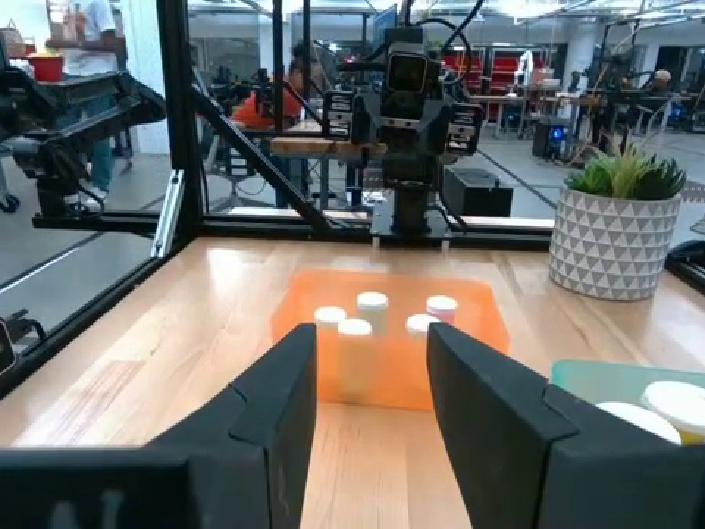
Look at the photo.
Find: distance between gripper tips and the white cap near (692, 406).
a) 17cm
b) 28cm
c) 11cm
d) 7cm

b

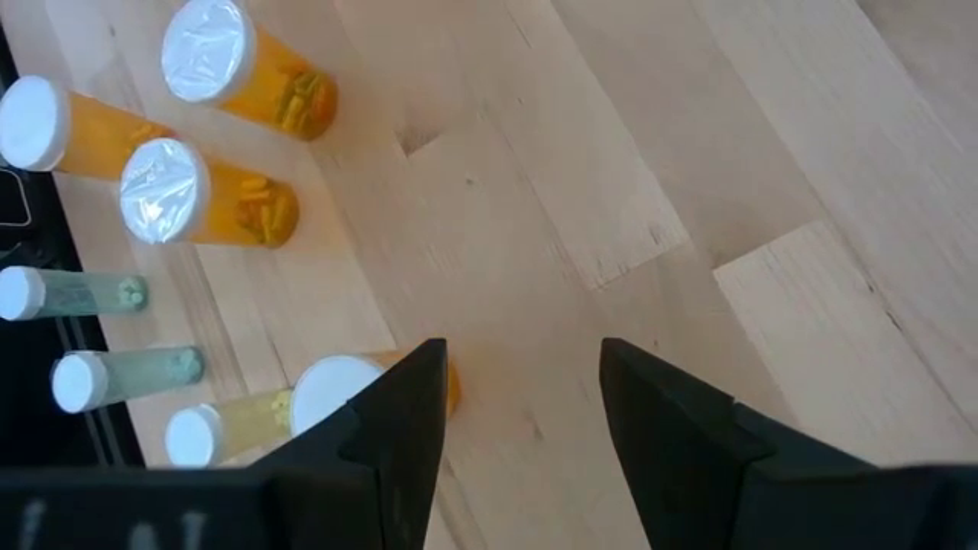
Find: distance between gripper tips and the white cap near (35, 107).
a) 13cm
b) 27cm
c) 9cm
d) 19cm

b

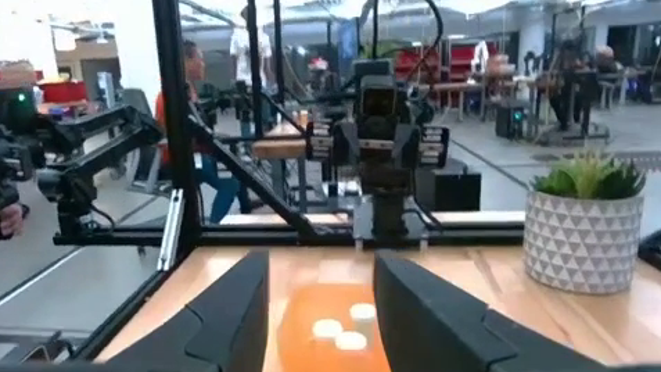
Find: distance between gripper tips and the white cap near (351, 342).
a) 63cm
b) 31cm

b

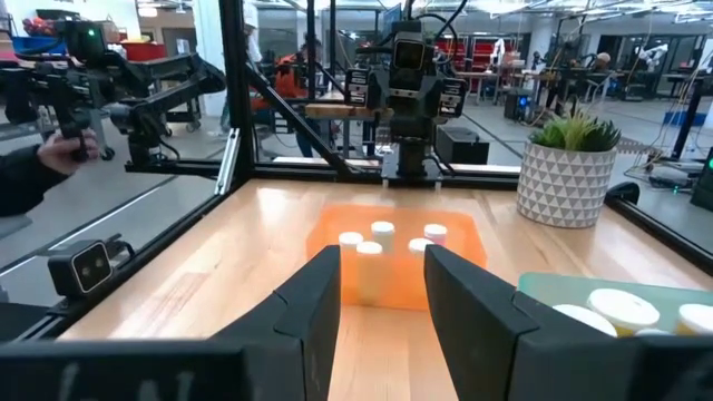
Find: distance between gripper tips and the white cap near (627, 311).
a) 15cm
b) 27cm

b

